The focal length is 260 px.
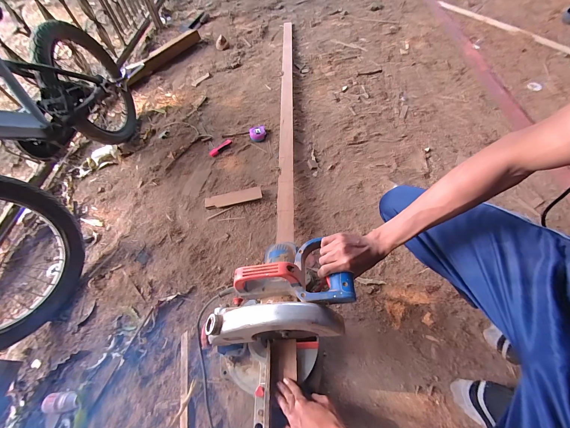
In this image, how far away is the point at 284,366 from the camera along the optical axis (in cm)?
57.3

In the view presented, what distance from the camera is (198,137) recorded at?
1101mm

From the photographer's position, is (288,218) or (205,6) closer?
(288,218)

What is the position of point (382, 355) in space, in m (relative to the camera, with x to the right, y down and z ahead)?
(0.232, 0.339, 0.612)

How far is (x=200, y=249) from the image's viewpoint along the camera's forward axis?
822mm

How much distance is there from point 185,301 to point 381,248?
1.824 ft

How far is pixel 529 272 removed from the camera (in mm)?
424

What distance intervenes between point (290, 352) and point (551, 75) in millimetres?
1561

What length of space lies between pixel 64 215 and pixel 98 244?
17.7 cm

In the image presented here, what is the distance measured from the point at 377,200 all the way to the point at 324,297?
0.51 meters

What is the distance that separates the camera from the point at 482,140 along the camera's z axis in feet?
3.24

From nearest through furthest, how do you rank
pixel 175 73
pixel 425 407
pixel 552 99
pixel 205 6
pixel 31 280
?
pixel 425 407 < pixel 31 280 < pixel 552 99 < pixel 175 73 < pixel 205 6

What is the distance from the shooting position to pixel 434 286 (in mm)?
689

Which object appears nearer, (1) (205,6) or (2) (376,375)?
(2) (376,375)

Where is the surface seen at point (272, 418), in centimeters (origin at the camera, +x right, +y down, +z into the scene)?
(-2.6, 41.0, 51.4)

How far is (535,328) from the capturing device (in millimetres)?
382

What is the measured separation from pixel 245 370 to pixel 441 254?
49.8 centimetres

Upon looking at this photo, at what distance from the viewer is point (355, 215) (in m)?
0.85

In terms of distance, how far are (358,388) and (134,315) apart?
0.61 m

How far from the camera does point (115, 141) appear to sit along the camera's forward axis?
1079 mm

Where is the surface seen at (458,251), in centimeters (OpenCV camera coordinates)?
(34.2, 7.3, 50.4)

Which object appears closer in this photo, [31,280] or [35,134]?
[35,134]

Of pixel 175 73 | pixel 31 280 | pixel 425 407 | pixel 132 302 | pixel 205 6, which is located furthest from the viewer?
pixel 205 6
